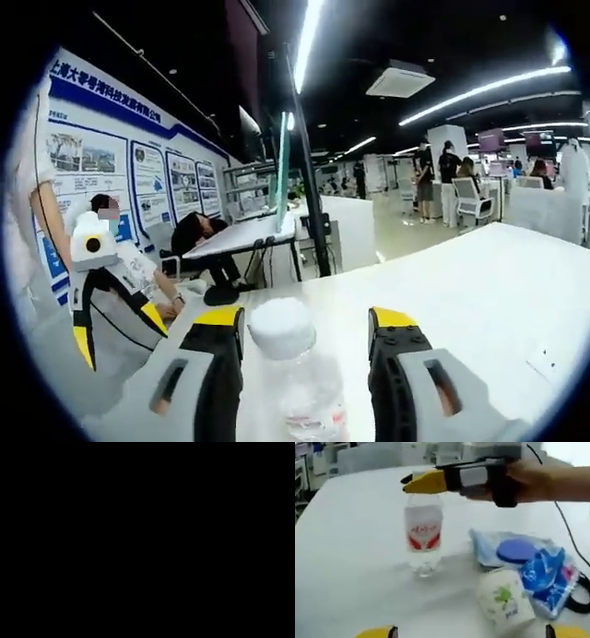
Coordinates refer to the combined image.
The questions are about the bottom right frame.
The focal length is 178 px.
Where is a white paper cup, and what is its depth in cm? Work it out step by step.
Position in the image: (506, 598)
Opposite edges: (480, 609), (524, 591)
Size in pixels = sqrt((524 - 480)^2 + (609 - 591)^2) = 48 px
Real size ≈ 6.3 cm
Depth = focal length * real size / size in pixels = 178 * 6.3 / 48 = 23.4 cm
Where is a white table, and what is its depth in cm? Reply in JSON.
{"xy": [348, 589], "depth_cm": 25.0}
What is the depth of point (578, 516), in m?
0.693
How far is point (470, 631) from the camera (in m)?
0.232
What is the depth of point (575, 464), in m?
2.011
